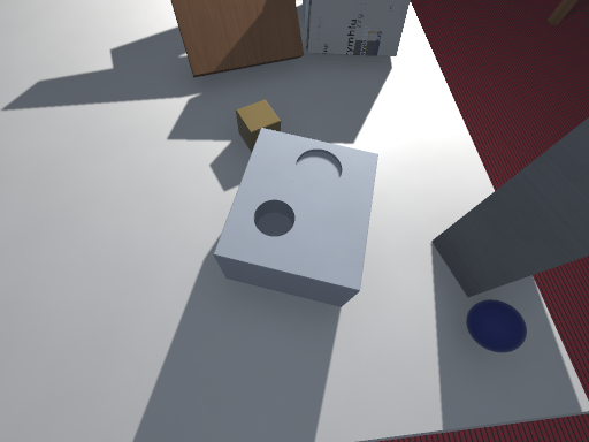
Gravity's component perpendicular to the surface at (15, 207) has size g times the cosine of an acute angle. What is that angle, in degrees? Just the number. 0
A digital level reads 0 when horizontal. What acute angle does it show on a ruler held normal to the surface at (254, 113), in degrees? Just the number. 90
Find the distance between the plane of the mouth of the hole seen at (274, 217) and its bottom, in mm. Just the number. 21
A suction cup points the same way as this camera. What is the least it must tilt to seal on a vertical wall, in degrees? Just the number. 64
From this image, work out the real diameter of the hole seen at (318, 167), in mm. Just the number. 38
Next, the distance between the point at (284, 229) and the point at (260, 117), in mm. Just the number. 128
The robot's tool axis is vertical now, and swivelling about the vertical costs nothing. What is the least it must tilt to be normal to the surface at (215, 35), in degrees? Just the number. 47
